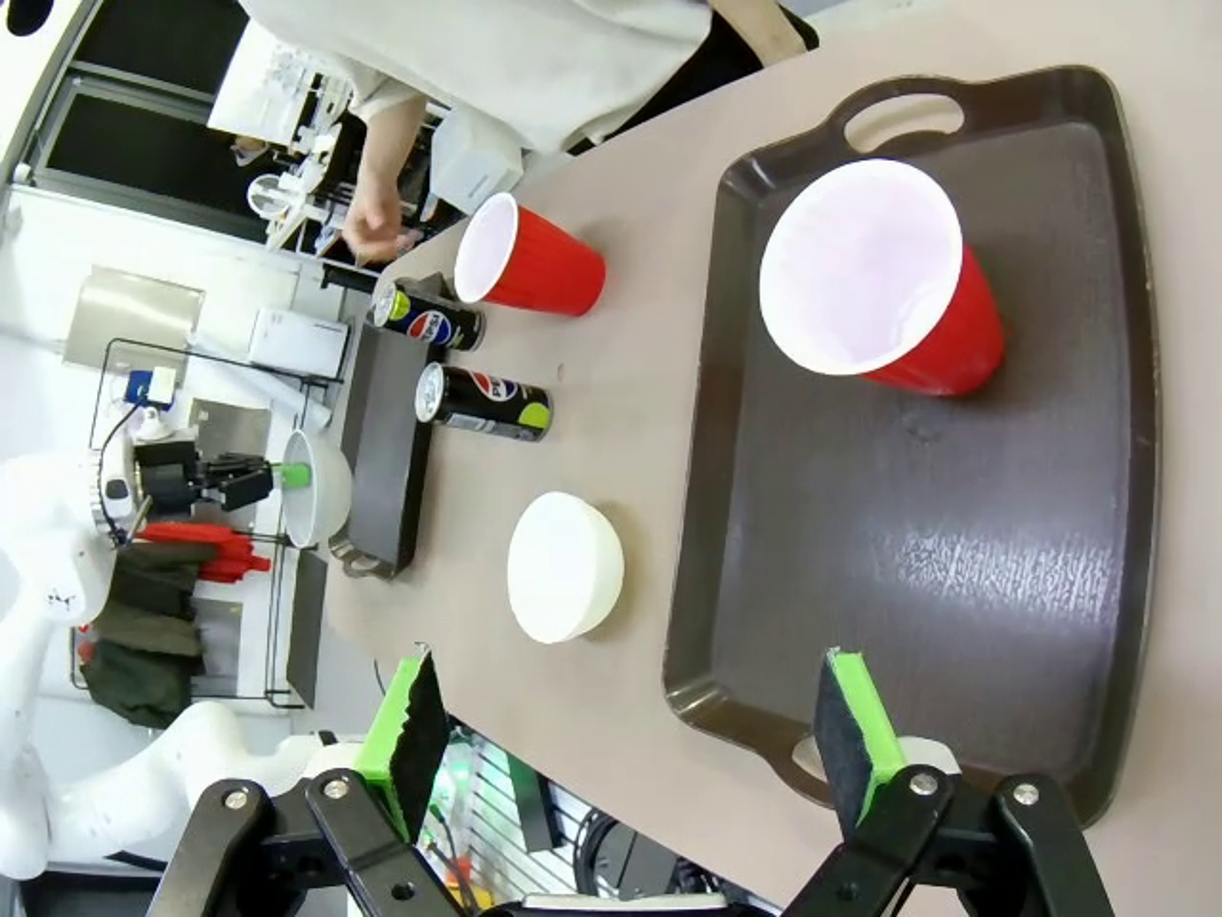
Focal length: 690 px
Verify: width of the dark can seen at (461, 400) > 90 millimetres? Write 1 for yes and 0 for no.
0
